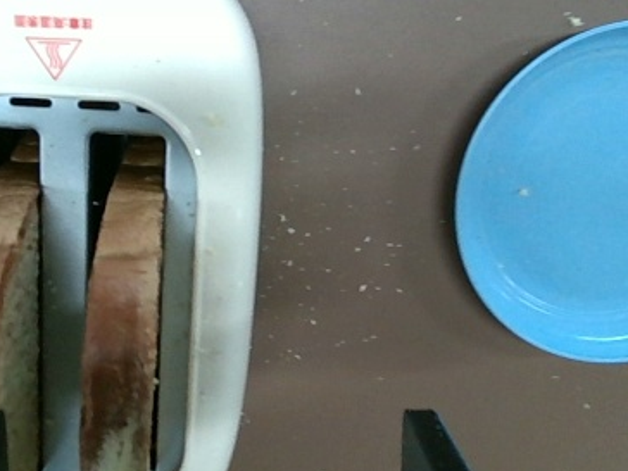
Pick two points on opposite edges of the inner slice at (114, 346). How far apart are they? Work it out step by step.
Physical size ≈ 1.8 cm
Edge pixels: (85, 345), (158, 349)
Apparent size = √((158 − 85)² + (349 − 345)²) = 73 px
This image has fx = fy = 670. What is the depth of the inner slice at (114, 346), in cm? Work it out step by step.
Depth = focal length × physical size ÷ apparent size = 670 × 1.8 ÷ 73 = 16.5 cm
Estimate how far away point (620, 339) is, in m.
0.398
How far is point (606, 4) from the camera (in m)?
0.375
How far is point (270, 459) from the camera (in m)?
0.424
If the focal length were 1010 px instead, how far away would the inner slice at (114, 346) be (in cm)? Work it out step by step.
Depth = focal length × physical size ÷ apparent size = 1010 × 1.8 ÷ 73 = 24.9 cm
